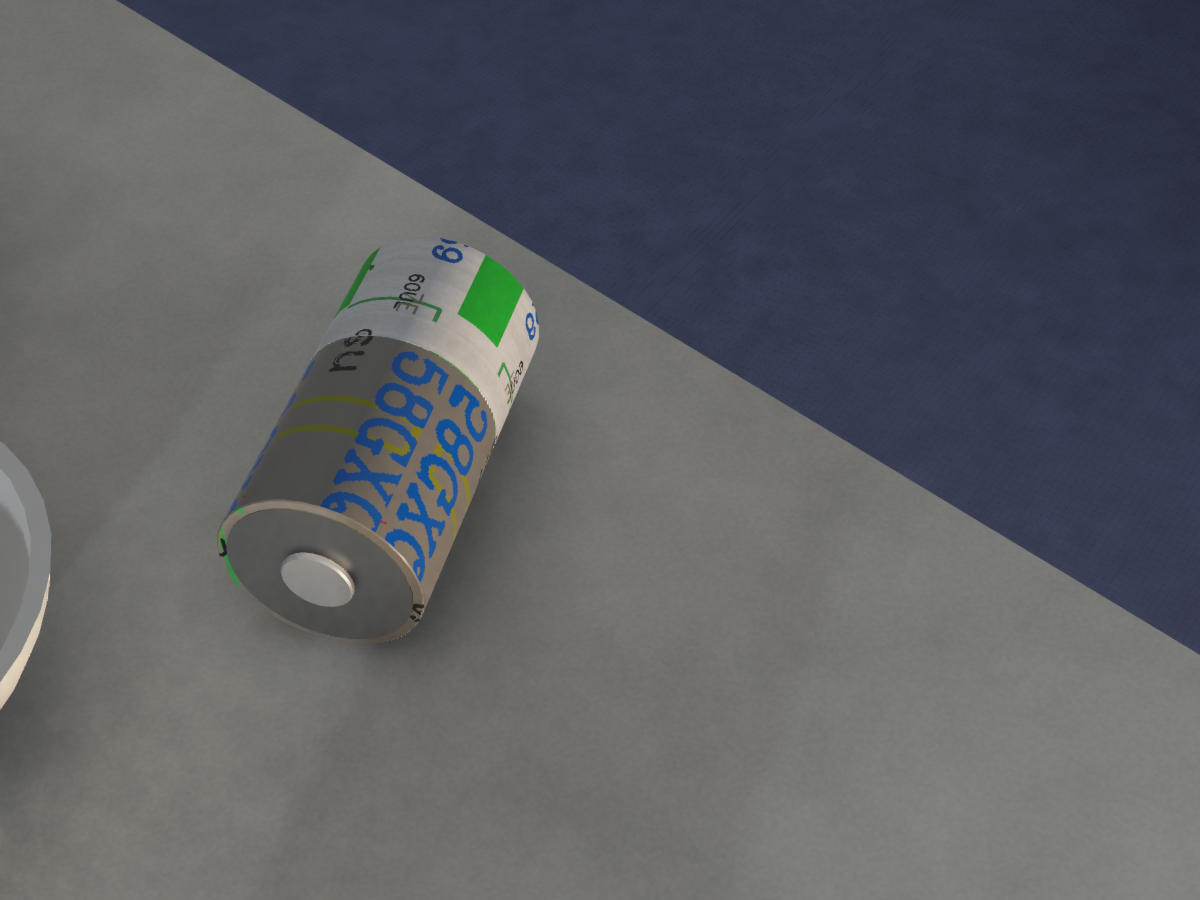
Input: how far is it the battery seen at <382, 443> to the spot at <85, 190>
Output: Approximately 13.1 cm.
Input: Estimate the camera's range to the battery seen at <382, 443>.
Output: Approximately 25.8 cm.
Input: Which is nearest the camera out of the spot at <1127, 177> and the spot at <757, 662>?
Output: The spot at <757, 662>.
Input: In this picture, how far from the camera is the spot at <511, 211>?
Output: Approximately 241.1 cm.
Input: the depth at the spot at <85, 190>?
Output: Approximately 35.4 cm.
Input: In terms of distance to the camera, which is greater: the spot at <459, 389> or the spot at <1150, 532>?
Output: The spot at <1150, 532>.
Input: how far the spot at <757, 662> from the spot at <459, 389>
Output: Approximately 6.3 cm.
